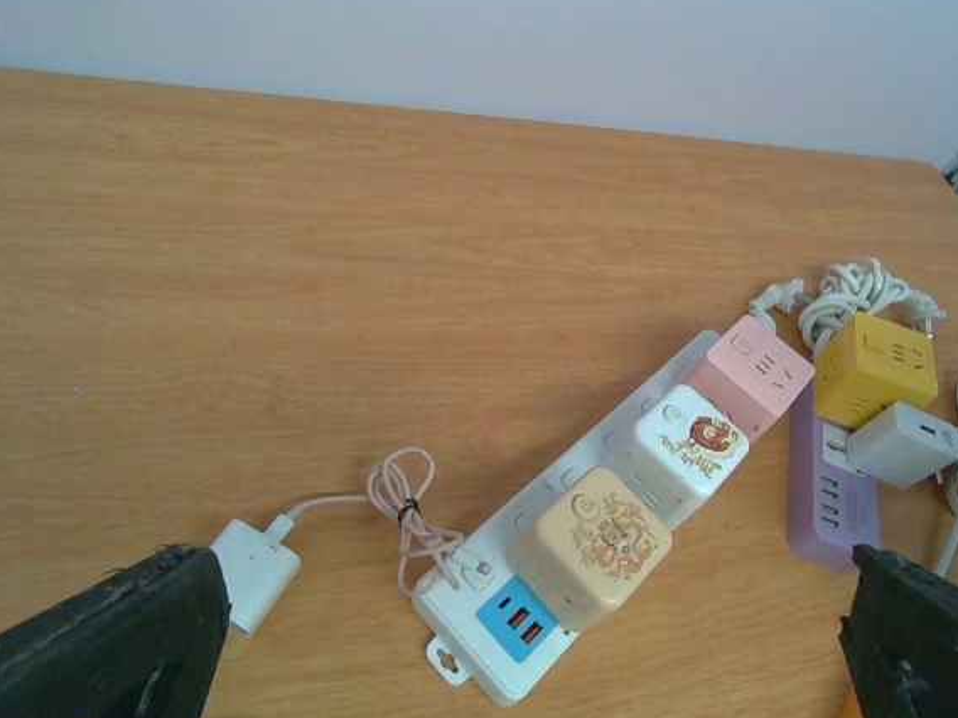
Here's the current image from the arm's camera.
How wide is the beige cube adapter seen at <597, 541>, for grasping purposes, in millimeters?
Something like 72mm.
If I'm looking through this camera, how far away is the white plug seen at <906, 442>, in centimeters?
About 43.0cm from the camera.
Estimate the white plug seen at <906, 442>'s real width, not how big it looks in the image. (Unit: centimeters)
Roughly 6.1cm.
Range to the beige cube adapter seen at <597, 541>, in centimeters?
Estimated at 31.7cm.
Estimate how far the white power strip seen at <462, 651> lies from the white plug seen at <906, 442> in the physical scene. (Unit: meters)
Roughly 0.312m.
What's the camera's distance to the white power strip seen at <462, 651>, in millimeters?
Its depth is about 336mm.
